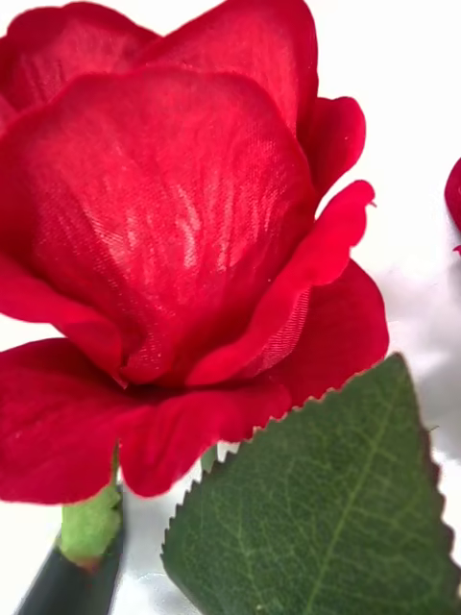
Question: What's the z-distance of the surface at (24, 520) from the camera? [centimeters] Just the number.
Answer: 10.2

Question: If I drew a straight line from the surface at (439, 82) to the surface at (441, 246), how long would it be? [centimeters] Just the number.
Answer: 5.1

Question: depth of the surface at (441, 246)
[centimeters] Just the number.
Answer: 11.2

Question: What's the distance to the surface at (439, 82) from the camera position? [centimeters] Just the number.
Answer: 11.5

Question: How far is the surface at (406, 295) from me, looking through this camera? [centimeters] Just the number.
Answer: 11.1

